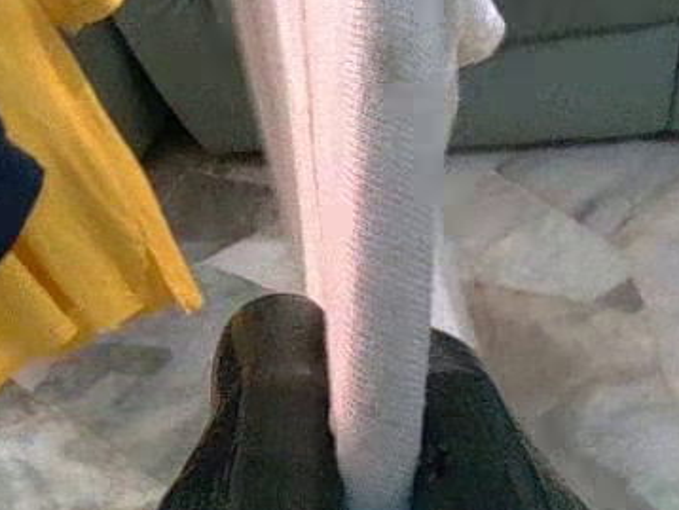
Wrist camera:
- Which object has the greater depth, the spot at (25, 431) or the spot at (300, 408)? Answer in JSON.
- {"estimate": "spot at (25, 431)"}
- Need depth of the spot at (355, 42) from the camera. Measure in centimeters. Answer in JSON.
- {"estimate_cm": 6}
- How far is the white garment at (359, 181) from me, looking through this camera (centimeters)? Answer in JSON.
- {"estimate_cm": 6}
